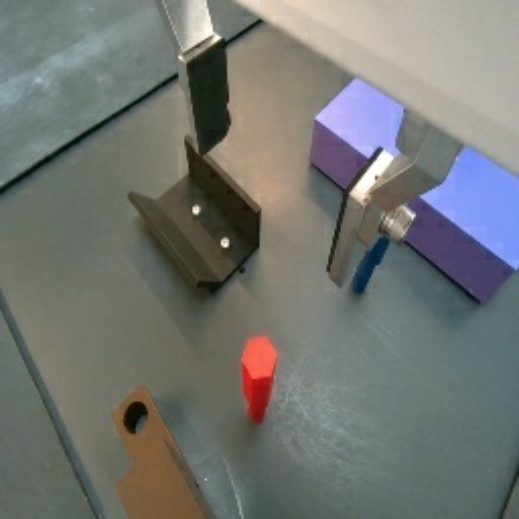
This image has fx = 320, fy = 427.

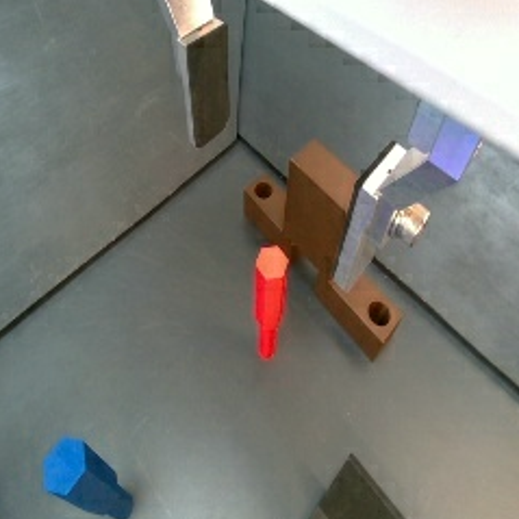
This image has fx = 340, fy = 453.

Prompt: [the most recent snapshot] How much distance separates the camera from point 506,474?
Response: Around 270 mm.

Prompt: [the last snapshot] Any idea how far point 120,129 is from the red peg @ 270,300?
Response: Roughly 229 mm in a straight line.

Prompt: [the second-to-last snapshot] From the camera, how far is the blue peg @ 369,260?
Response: Its depth is about 299 mm.

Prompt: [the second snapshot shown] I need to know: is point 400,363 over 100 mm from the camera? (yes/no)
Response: yes

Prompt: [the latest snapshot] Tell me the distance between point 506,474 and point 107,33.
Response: Roughly 467 mm in a straight line.

